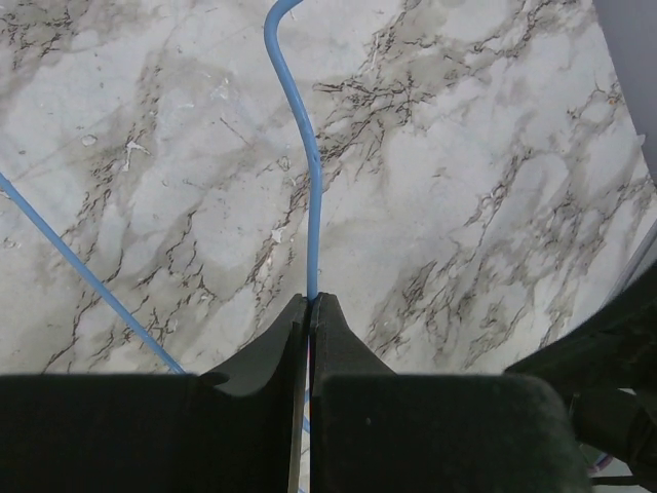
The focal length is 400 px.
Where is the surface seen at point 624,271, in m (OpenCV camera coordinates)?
(0.330, 0.022, 0.449)

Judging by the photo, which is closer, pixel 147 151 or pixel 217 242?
pixel 147 151

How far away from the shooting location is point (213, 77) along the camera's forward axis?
21.9 centimetres

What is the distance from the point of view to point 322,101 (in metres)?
0.25

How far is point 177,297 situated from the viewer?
22.1cm

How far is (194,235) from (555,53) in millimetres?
348

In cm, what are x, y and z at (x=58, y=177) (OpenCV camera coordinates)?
(-13.1, -3.6, 19.0)

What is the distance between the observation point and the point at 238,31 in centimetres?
22.3

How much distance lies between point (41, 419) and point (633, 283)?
250mm

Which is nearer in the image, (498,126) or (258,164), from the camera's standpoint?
(258,164)

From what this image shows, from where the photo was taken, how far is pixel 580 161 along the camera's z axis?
0.39 m

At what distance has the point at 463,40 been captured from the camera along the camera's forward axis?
30.1 centimetres

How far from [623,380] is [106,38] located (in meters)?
0.32

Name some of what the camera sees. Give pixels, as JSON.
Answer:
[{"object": "blue wire", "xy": [315, 186]}]

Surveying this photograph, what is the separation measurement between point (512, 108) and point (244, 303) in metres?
0.27

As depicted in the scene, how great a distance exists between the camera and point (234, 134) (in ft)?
0.75

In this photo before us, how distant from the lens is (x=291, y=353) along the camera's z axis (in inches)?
3.52

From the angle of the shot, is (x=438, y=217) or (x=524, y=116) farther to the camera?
(x=524, y=116)
